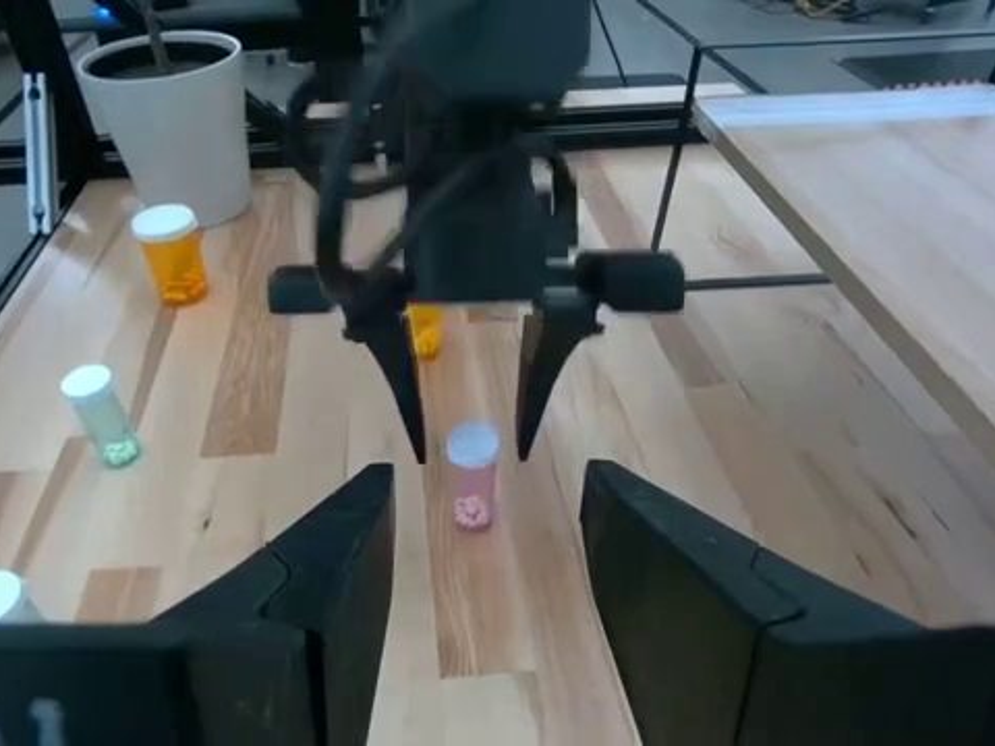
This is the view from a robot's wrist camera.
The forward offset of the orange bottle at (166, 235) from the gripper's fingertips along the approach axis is 39 centimetres.
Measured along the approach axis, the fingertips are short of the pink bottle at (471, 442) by 20 centimetres.
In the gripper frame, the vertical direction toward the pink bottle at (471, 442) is down.
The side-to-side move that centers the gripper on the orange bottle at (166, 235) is 20 centimetres to the left.
